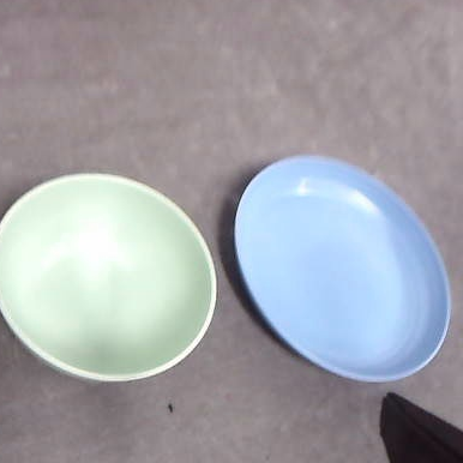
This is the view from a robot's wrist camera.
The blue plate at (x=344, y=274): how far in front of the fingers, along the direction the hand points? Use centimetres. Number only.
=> 32.5
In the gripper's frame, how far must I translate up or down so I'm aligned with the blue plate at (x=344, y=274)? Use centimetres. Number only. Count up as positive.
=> -8.3
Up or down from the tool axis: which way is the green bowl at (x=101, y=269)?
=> down
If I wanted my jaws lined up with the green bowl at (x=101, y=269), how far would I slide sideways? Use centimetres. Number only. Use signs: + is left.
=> +5.8
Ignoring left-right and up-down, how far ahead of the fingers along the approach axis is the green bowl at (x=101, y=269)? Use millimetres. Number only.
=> 251
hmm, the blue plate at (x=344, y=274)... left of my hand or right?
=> right
